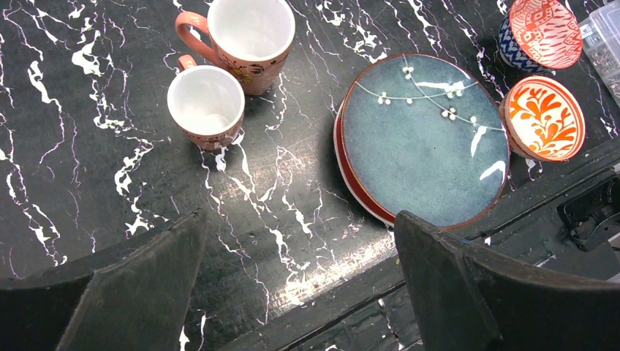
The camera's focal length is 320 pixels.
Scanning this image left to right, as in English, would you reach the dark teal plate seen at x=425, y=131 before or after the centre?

After.

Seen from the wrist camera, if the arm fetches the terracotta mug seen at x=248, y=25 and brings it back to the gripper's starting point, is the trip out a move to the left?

Yes.

